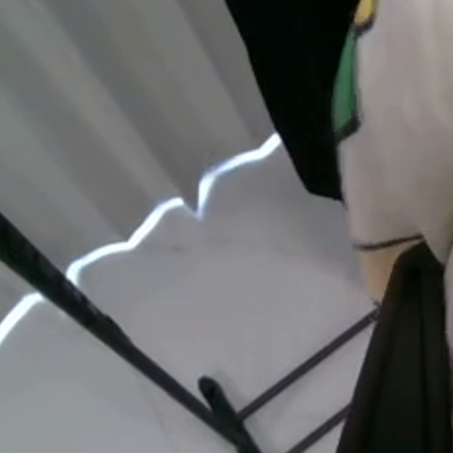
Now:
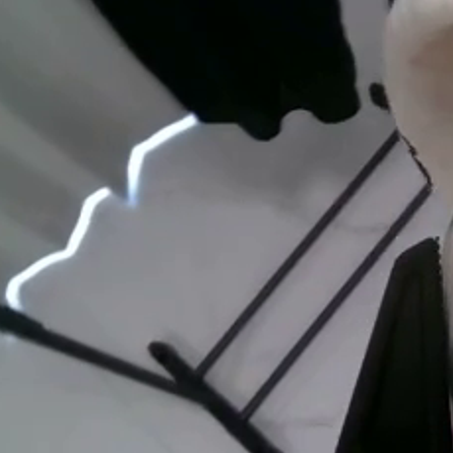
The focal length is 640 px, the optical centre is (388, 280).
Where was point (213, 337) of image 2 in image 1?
[260, 387]
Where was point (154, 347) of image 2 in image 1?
[204, 381]
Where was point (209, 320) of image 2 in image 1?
[260, 370]
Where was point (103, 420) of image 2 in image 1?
[138, 439]
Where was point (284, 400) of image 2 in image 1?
out of view
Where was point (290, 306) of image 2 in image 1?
[339, 374]
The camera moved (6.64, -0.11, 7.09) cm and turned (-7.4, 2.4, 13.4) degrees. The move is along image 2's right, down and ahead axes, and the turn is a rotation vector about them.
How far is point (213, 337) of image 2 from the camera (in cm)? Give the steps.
Same point in image 1: (260, 387)
Lens distortion: small
With the camera's turn undone = (260, 387) rotated by (7.4, -2.4, -13.4) degrees = (253, 334)
Shift in x = 253 - 213 = 40 px
Pixels from centre = 253 - 388 = -135 px
Depth = (focal length * move right - pixels from centre * move ahead) / shift = (640 * 6.64 - (-135) * 7.09) / 40 = (4249.6 - (-957.15)) / 40 = 5206.75 / 40 = 130.2 cm
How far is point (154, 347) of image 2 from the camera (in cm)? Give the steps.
Same point in image 1: (204, 381)
Lens distortion: small
With the camera's turn undone = (204, 381) rotated by (7.4, -2.4, -13.4) degrees = (197, 342)
Shift in x = 197 - 154 = 43 px
Pixels from centre = 197 - 388 = -191 px
Depth = (focal length * move right - pixels from centre * move ahead) / shift = (640 * 6.64 - (-191) * 7.09) / 43 = (4249.6 - (-1354.19)) / 43 = 5603.79 / 43 = 130.3 cm
